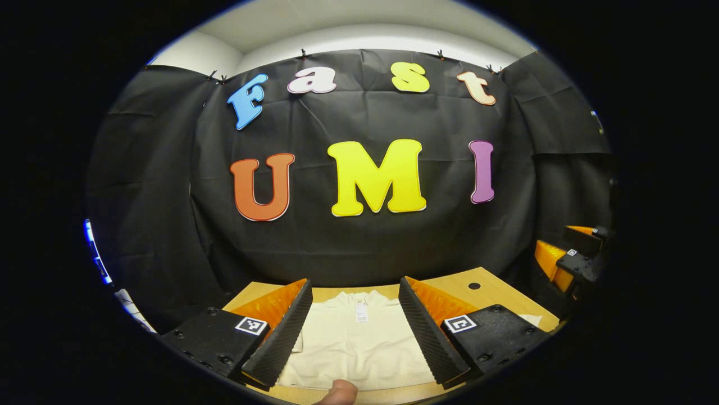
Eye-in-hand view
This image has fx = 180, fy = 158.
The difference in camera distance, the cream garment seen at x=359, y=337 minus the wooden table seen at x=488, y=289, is -11 centimeters.
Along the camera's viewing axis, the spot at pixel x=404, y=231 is 61 centimeters out.
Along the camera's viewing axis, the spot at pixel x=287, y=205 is 62 centimeters out.
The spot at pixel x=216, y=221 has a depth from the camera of 59 centimeters.
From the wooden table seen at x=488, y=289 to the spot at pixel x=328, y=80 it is 114 centimeters.
